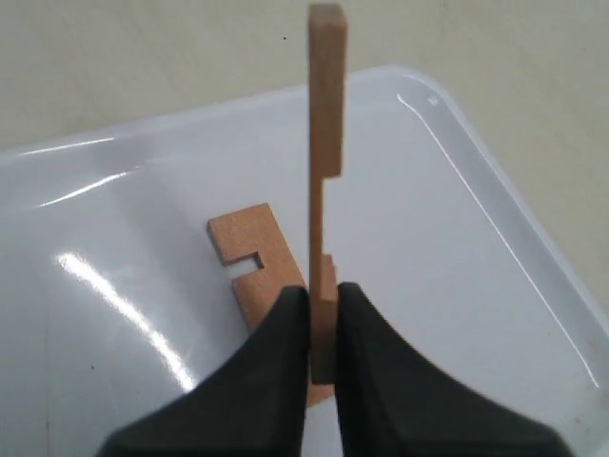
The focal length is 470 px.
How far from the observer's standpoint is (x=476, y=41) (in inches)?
11.44

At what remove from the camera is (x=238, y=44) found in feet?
0.755

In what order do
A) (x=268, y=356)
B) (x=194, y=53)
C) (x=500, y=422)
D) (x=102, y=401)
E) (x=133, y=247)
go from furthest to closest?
(x=194, y=53) → (x=133, y=247) → (x=102, y=401) → (x=268, y=356) → (x=500, y=422)

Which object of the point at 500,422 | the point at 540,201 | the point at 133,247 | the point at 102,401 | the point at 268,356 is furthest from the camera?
the point at 540,201

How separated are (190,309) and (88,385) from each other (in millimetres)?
38

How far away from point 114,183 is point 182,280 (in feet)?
0.149

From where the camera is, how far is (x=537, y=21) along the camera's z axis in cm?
32.2

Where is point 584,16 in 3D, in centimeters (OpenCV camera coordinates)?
(20.5, -14.0, 34.5)

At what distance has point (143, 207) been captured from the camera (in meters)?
0.176

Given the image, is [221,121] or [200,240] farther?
[221,121]

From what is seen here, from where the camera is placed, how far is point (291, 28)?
9.70 inches

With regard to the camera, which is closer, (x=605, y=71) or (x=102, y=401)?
(x=102, y=401)

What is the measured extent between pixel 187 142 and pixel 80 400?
0.100 metres

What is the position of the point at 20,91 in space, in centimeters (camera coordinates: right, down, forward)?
(-11.0, -4.6, 18.4)

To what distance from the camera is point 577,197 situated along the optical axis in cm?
25.6

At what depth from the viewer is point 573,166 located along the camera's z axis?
0.266 m

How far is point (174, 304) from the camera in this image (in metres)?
0.164

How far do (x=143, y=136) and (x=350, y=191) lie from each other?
9.0 centimetres

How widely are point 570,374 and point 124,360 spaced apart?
0.180 meters

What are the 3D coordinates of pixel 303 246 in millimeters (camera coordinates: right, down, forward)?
(0, 15, 189)

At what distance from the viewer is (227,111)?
0.202 meters

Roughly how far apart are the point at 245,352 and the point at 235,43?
18.3 cm

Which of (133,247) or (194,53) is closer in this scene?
(133,247)
